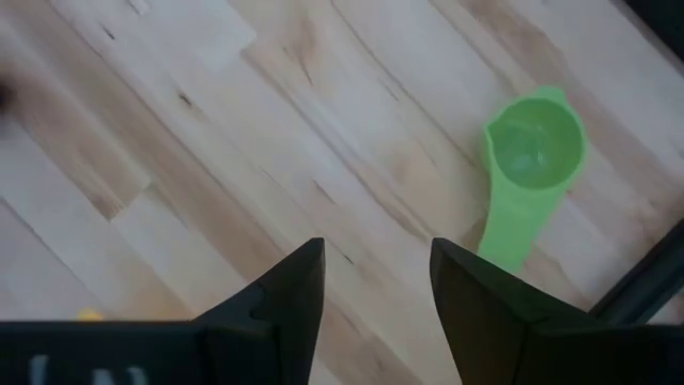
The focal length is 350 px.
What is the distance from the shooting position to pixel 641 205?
26.0 centimetres

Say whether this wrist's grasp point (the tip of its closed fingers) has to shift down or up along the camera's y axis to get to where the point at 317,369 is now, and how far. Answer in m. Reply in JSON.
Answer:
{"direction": "down", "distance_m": 0.107}

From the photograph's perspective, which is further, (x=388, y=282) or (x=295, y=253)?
(x=388, y=282)

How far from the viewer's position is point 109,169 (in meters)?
0.25

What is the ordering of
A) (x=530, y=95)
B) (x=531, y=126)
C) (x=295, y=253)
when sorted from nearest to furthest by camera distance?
(x=295, y=253) → (x=530, y=95) → (x=531, y=126)

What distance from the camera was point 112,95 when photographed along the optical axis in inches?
10.05

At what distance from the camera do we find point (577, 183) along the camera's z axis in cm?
26.0

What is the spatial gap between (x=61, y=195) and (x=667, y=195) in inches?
17.80

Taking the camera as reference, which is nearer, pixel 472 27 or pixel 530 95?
pixel 530 95

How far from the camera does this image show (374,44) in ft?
0.85

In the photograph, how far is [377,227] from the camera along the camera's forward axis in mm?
256

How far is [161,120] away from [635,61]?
1.184ft

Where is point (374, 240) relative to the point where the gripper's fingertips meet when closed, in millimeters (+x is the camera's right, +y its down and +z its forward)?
(8, 14, 146)

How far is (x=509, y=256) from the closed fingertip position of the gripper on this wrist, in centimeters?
16.0

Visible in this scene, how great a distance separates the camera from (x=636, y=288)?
0.25m

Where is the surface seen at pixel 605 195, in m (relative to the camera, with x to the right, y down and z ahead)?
(0.194, -0.001, 0.260)

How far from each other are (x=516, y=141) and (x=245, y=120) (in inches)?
7.90

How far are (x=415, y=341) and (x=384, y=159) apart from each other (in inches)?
5.32

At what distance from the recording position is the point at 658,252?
25.3 cm

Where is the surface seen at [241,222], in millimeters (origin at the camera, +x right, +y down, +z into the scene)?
(-79, 20, 254)

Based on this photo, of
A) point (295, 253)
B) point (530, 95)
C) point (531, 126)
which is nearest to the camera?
point (295, 253)

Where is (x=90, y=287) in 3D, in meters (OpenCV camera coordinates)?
(-0.187, 0.066, 0.249)

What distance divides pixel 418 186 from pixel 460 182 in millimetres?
31

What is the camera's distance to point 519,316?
61 millimetres

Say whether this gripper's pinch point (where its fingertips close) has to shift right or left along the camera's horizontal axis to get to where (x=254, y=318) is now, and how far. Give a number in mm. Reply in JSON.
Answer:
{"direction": "left", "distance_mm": 27}

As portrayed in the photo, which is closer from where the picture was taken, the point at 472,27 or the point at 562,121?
the point at 562,121

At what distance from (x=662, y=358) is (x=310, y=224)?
227 mm
